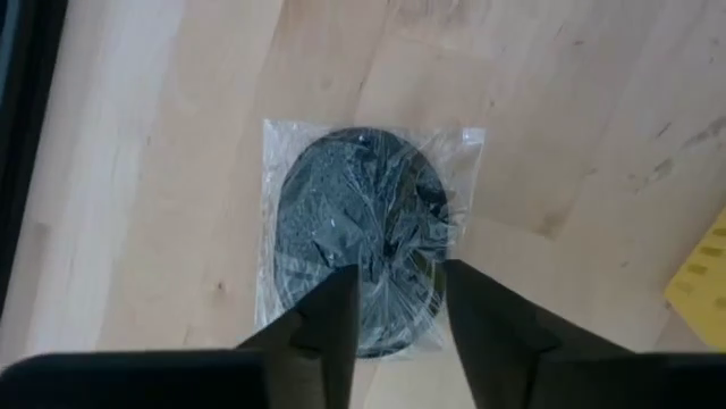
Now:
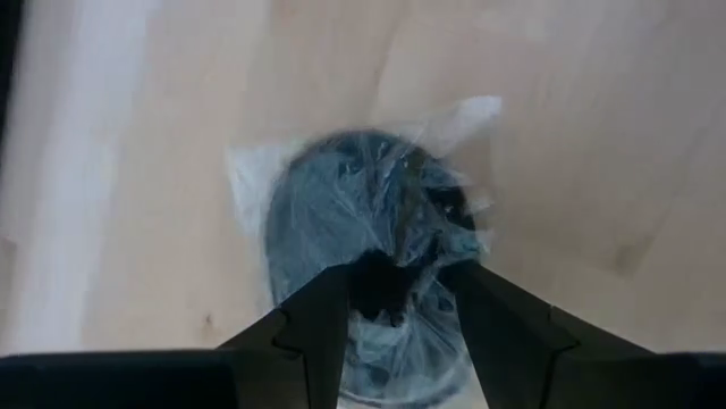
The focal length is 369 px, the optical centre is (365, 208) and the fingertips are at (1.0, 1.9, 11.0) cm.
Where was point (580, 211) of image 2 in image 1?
[517, 192]
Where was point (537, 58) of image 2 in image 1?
[487, 76]
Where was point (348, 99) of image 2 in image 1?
[339, 99]
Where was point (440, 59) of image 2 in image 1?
[415, 73]
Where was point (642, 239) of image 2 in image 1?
[561, 211]
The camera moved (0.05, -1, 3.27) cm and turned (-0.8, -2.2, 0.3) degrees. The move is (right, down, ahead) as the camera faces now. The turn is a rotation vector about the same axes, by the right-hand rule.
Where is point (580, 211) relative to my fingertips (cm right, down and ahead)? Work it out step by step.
Same point in image 1: (517, 192)
Lens distortion: small
With the camera's turn undone = (517, 192) rotated by (0.8, 2.2, -0.3) degrees = (534, 186)
Parallax in x = 534 − 580 = -46 px
Pixels from centre = 534 − 365 = 169 px
Depth = (focal length × move right − pixels from centre × move ahead) ÷ parallax = (369 × 0.05 − 169 × 3.27) ÷ (-46) = (18.45 − 552.63) ÷ (-46) = -534.18 ÷ (-46) = 11.6 cm
Right of the camera = (x − centre x) × depth ÷ focal length = (580 − 365) × 11.6 ÷ 369 = 6.8 cm
Down from the camera = (y − centre y) × depth ÷ focal length = (211 − 208) × 11.6 ÷ 369 = 0.1 cm
Offset = (right, down, depth) − fingertips = (6.8, 0.1, 11.6) − (1.0, 1.9, 11.0) = (5.8, -1.8, 0.6) cm
Between the fingers? no
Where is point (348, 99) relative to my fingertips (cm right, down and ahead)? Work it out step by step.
Same point in image 1: (339, 99)
Lens distortion: small
With the camera's turn undone = (339, 99) rotated by (0.8, 2.2, -0.3) degrees = (353, 94)
Parallax in x = 353 − 348 = 5 px, too small to triangulate
Estimated depth ≈ 12.6 cm
Right of the camera = (x − centre x) × depth ÷ focal length = (348 − 365) × 12.6 ÷ 369 = -0.6 cm
Down from the camera = (y − centre y) × depth ÷ focal length = (99 − 208) × 12.6 ÷ 369 = -3.7 cm
Offset = (right, down, depth) − fingertips = (-0.6, -3.7, 12.6) − (1.0, 1.9, 11.0) = (-1.6, -5.6, 1.6) cm
Between the fingers? no
